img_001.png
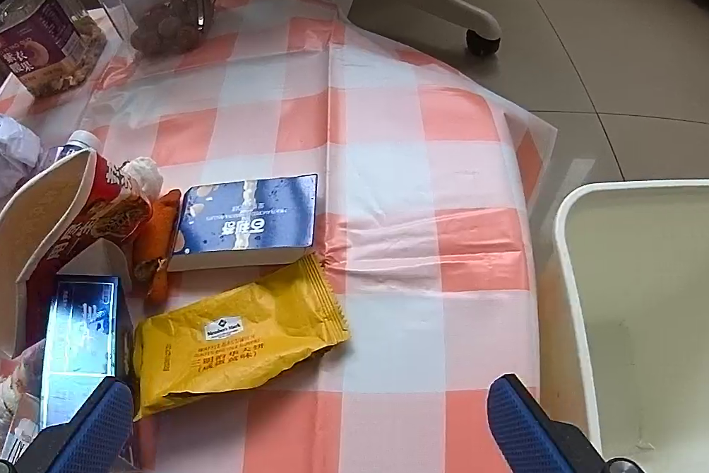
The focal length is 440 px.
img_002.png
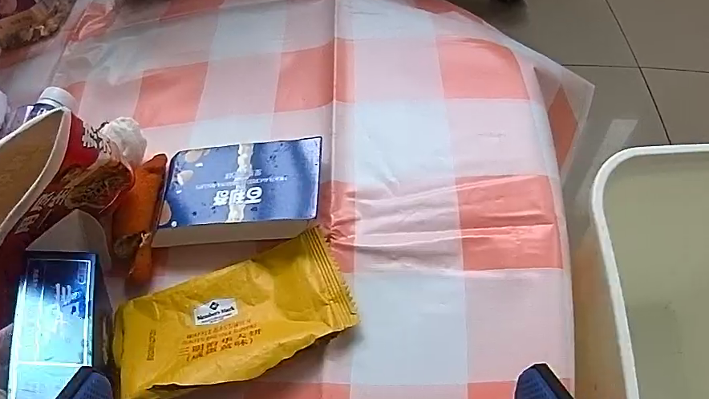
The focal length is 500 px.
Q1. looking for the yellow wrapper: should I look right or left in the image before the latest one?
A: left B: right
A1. A

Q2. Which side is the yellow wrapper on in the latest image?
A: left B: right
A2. A

